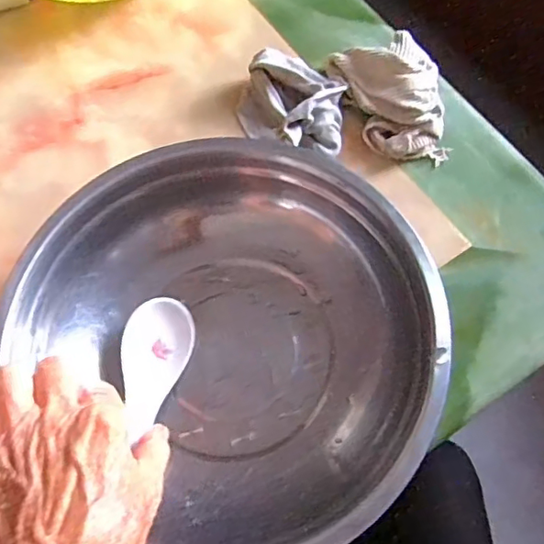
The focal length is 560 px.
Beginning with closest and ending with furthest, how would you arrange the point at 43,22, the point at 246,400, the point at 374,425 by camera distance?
the point at 374,425 → the point at 246,400 → the point at 43,22

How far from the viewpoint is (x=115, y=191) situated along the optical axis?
1.252 ft

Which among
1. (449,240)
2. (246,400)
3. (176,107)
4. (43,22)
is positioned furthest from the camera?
(43,22)

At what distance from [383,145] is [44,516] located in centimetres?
34.2

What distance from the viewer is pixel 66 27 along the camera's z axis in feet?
1.729

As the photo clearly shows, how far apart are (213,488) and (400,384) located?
13.1 centimetres

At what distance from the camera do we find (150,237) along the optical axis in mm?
404

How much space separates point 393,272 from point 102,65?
13.14 inches

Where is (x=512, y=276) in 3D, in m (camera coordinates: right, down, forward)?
(0.180, 0.003, 0.412)

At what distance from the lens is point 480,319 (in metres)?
0.401

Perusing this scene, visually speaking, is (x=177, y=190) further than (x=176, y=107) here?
No

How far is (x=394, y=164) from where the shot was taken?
0.452m

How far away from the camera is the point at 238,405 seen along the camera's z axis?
0.390 m

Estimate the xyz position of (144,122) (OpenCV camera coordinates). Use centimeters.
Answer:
(-10.8, -12.7, 47.7)

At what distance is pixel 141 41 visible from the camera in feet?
1.706

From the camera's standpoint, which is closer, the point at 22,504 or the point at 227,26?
the point at 22,504

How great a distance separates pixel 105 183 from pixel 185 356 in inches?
5.07

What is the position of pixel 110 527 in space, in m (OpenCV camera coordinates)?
(-0.071, 0.113, 0.257)

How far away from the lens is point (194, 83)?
49.2 centimetres

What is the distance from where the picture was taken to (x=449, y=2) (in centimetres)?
94.8

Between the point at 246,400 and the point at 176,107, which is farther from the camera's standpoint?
the point at 176,107

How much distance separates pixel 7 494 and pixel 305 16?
46.2cm

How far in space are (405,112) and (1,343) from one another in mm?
329
